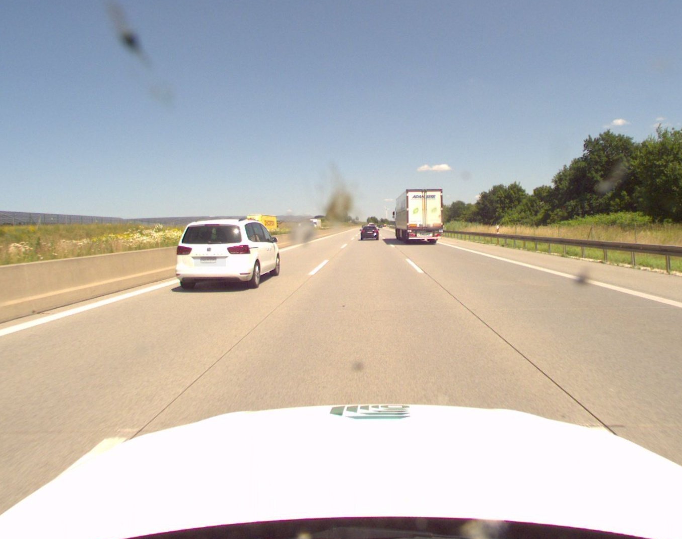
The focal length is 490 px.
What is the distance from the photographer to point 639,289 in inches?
410

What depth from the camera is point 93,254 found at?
1155 cm

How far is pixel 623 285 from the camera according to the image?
1115cm

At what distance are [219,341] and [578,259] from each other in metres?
16.4

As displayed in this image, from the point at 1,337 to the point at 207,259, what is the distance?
3.18 m

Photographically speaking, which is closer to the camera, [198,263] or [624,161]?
[198,263]

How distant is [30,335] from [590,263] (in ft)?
54.1

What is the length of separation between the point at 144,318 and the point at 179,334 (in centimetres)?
149

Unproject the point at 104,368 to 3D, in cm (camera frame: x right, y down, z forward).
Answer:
(-253, 103, 552)

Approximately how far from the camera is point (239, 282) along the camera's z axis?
10579 millimetres

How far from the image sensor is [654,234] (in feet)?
88.1

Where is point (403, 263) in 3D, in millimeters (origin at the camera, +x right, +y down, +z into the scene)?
(2413, -248, 18365)

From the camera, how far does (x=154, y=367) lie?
5443mm

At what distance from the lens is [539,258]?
784 inches

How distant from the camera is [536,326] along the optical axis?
703 cm

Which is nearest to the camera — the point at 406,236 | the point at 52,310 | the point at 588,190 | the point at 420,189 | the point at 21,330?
the point at 21,330

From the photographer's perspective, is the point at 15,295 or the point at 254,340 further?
the point at 15,295

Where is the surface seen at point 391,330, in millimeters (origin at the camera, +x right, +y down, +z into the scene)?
(726, 833, 6970)

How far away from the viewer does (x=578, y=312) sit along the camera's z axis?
8009 mm

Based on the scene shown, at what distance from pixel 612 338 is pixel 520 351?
1.47 metres

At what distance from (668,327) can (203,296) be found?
849 centimetres

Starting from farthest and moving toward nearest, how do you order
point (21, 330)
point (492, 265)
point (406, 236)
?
1. point (406, 236)
2. point (492, 265)
3. point (21, 330)

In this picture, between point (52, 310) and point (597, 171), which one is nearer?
point (52, 310)
